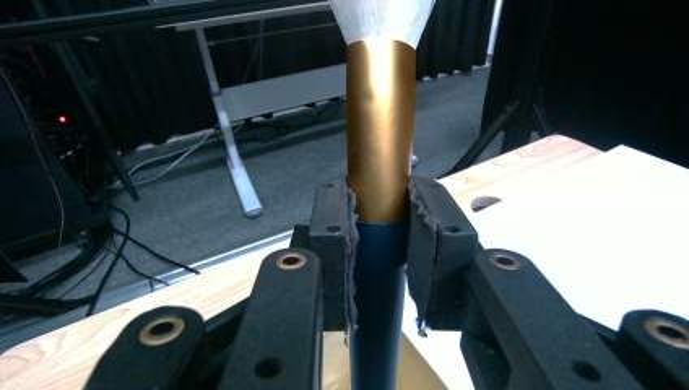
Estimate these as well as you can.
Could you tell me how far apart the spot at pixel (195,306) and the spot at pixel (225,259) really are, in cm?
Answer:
95.9
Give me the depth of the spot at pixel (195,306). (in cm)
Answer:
36.1
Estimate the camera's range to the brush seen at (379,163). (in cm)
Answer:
9.1
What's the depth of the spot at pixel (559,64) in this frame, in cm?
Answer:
118.3
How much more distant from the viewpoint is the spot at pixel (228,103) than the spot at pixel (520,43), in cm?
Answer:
29.3
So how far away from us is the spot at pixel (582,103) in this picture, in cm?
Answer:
115.1
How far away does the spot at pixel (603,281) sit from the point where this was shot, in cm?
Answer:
33.3
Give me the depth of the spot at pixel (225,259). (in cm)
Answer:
127.2
